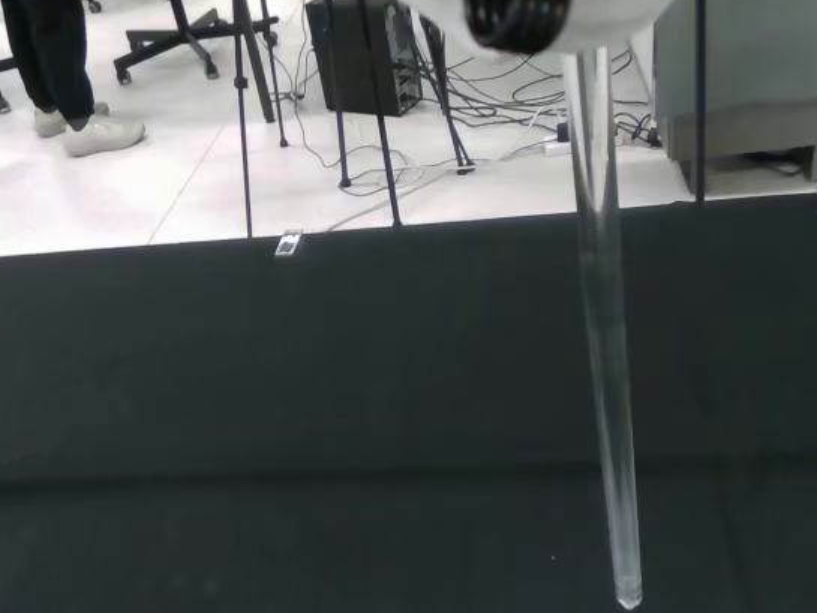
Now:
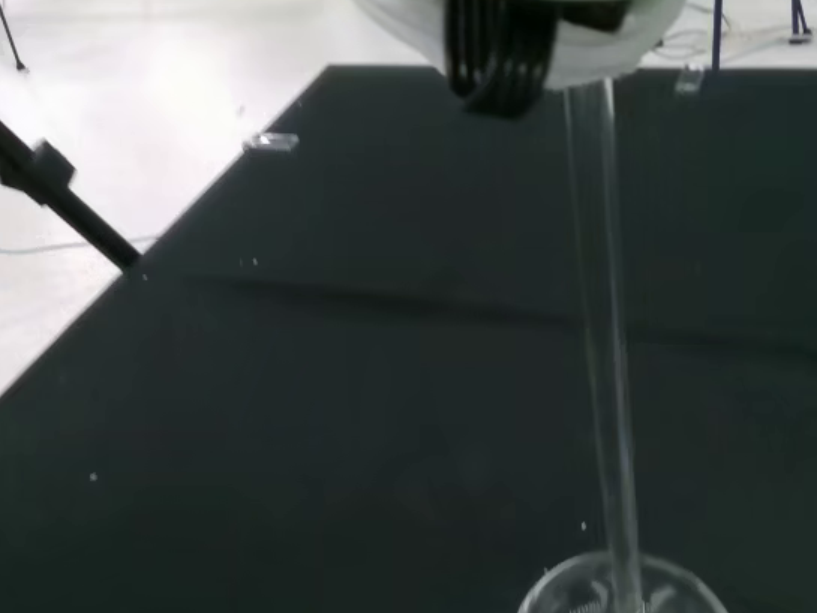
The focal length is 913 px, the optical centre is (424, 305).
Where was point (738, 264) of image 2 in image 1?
[310, 404]
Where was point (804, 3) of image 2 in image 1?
[464, 138]
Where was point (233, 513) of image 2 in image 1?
out of view
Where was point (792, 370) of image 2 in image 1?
[340, 489]
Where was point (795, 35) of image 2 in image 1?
[460, 166]
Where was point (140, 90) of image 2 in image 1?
out of view
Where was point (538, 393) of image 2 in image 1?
[133, 549]
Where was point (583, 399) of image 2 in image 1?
[171, 547]
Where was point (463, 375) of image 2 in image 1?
[67, 546]
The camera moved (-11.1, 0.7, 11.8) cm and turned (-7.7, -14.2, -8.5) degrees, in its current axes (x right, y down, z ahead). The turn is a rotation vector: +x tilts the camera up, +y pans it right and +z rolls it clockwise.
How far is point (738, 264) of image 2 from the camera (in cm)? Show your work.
In image 1: (310, 404)
Lens distortion: small
With the camera's turn undone = (310, 404) rotated by (7.7, 14.2, 8.5) degrees = (533, 280)
Parallax in x = 533 - 738 = -205 px
Pixels from centre = 533 - 424 = 109 px
Depth = (focal length · move right - pixels from centre · move ahead) / parallax = (913 · (-11.1) - 109 · 11.8) / (-205) = (-10134.3 - 1286.2) / (-205) = -11420.5 / (-205) = 55.7 cm
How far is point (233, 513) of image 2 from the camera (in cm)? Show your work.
In image 1: out of view, so can't triangulate
Estimated depth ≈ 47.3 cm
